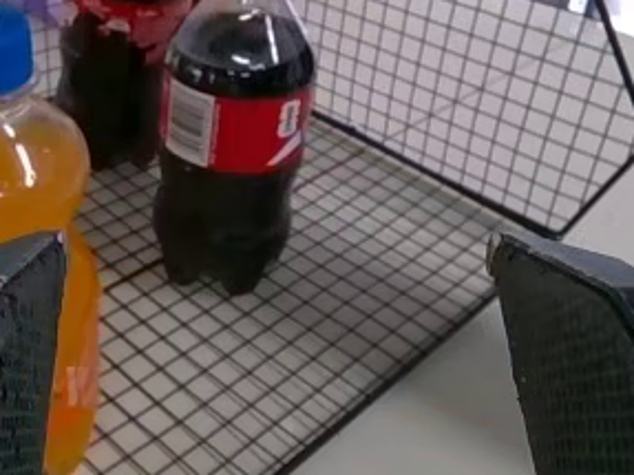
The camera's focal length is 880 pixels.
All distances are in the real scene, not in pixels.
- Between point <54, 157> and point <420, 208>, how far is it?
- 26.8 centimetres
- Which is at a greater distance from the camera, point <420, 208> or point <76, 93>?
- point <420, 208>
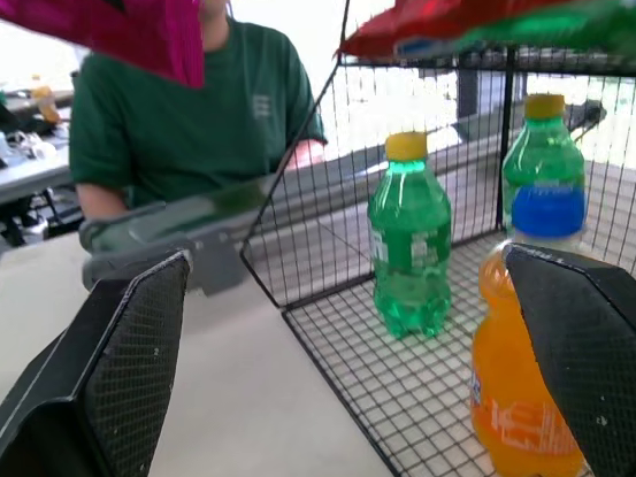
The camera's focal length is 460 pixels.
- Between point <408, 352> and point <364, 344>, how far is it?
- 3.8 centimetres
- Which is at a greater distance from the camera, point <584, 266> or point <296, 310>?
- point <296, 310>
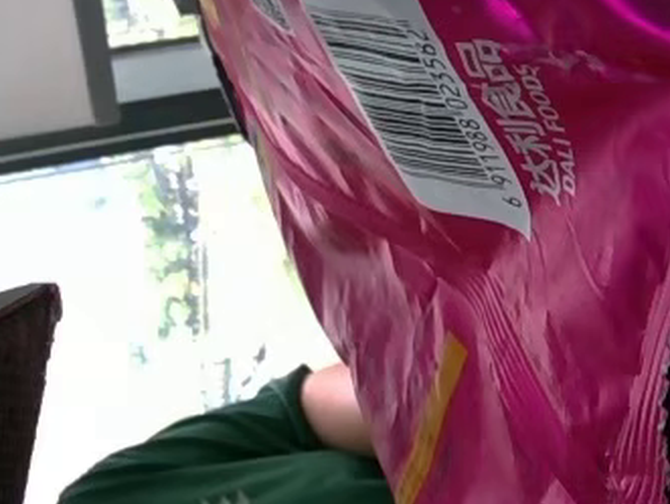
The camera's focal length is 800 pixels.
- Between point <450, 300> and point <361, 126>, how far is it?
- 2.1 centimetres
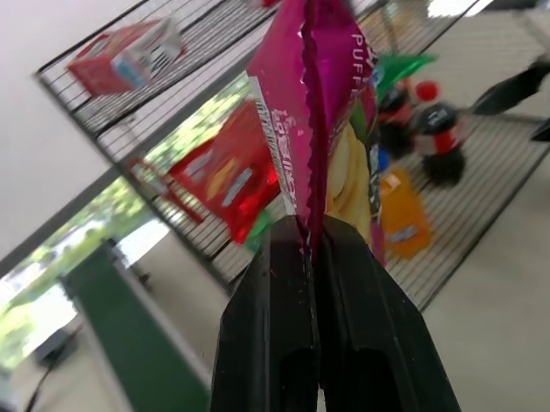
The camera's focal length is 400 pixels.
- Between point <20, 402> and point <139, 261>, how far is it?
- 27.0 centimetres
